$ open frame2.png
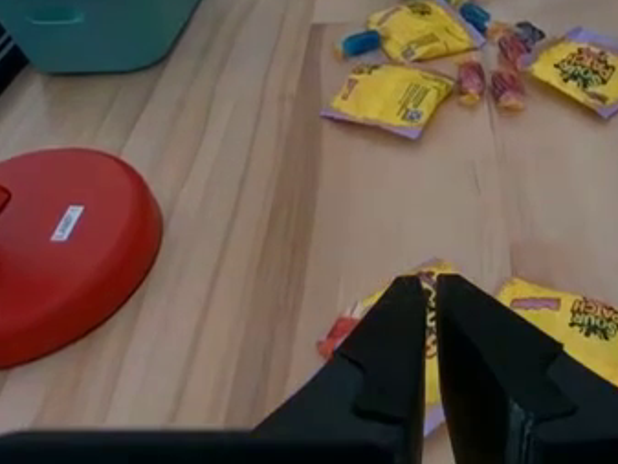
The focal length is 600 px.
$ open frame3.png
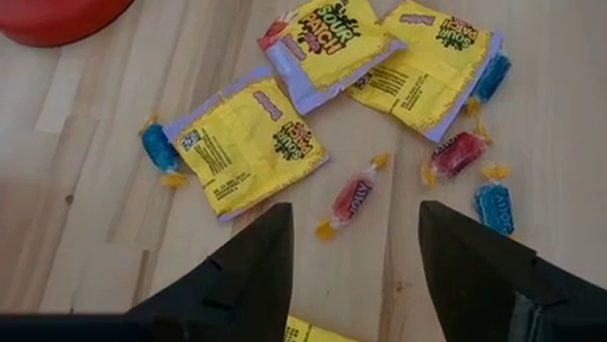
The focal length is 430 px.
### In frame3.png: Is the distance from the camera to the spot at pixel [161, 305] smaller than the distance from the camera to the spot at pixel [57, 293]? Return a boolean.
true

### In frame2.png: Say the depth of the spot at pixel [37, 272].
about 31.9cm

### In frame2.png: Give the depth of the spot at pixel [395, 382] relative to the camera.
about 6.7cm

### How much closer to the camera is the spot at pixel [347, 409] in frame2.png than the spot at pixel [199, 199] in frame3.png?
21.1cm

